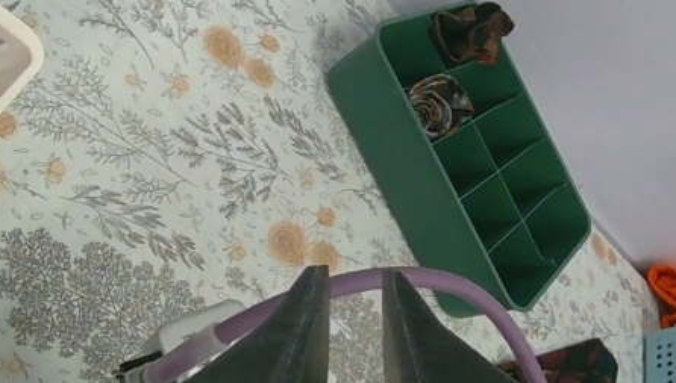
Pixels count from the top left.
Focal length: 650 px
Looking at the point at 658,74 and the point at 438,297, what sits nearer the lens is the point at 438,297.
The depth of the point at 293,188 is 0.574 m.
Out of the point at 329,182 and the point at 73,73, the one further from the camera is the point at 329,182.
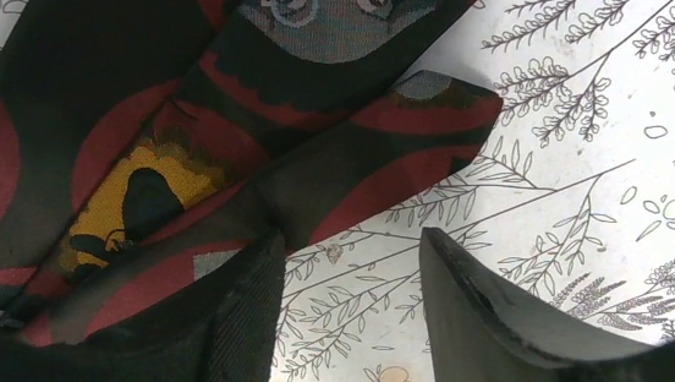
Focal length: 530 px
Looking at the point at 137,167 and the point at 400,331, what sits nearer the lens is the point at 137,167.
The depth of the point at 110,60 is 0.128 m.
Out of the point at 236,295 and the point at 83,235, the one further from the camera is the point at 83,235.
